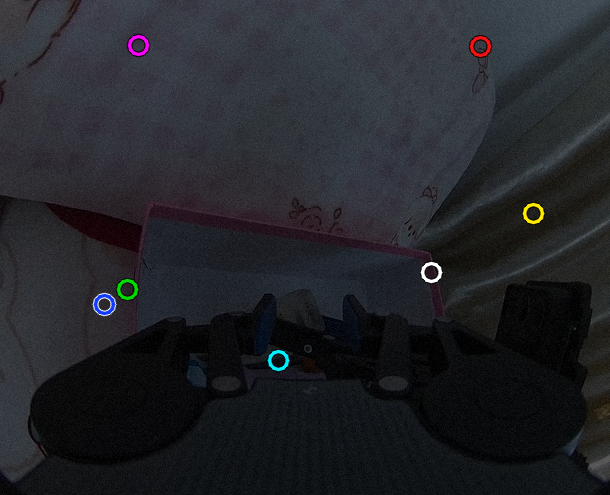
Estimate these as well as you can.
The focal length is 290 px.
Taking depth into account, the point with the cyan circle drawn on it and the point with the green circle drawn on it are 5.6 inches apart.
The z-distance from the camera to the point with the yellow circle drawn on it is 17.8 inches.
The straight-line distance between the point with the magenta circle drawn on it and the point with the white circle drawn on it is 13.1 inches.
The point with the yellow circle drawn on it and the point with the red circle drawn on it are 14.9 inches apart.
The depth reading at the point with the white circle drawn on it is 11.6 inches.
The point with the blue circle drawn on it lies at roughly 7.3 inches from the camera.
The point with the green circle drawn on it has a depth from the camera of 8.0 inches.
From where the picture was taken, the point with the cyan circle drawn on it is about 8.5 inches away.
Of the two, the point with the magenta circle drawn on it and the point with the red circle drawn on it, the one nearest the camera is the point with the magenta circle drawn on it.
